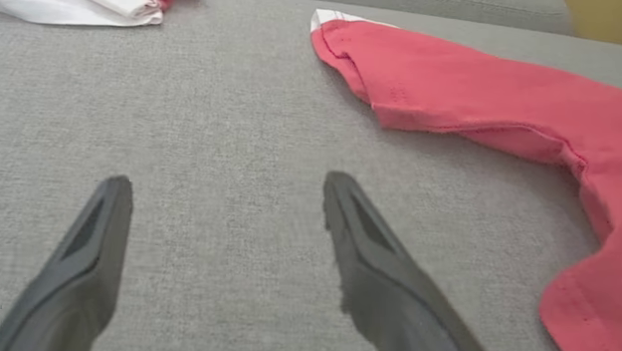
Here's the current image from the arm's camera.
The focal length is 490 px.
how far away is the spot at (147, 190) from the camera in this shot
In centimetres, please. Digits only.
20.7

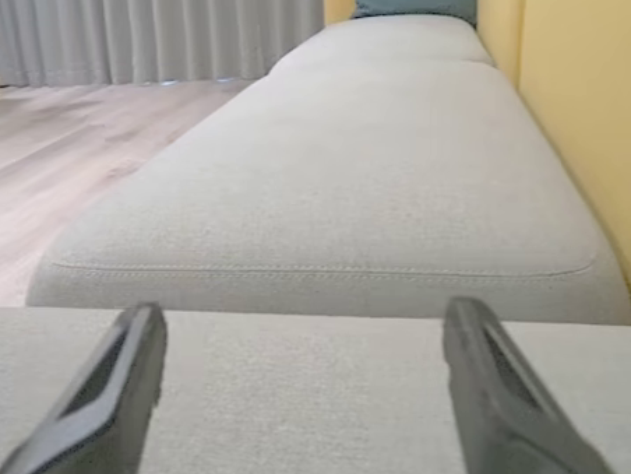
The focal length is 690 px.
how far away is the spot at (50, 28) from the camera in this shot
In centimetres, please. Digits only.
392.9

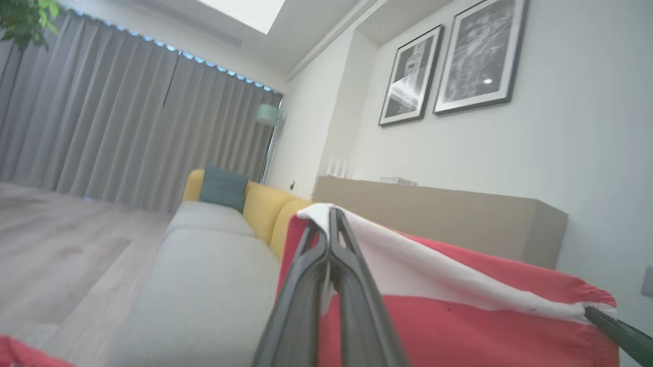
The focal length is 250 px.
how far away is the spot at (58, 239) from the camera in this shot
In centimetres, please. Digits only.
161.0

